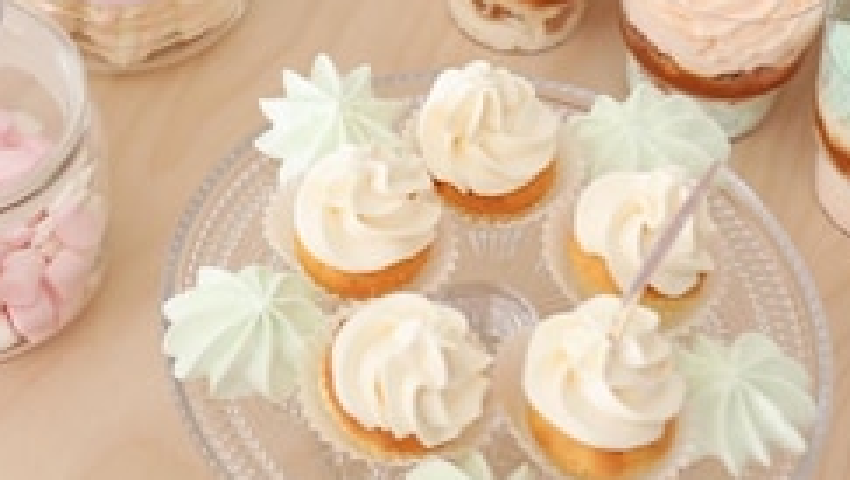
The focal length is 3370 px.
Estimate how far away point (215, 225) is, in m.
1.147
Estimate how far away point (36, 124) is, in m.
1.144
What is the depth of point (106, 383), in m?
1.141
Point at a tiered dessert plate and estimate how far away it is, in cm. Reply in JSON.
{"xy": [505, 313], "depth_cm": 114.5}
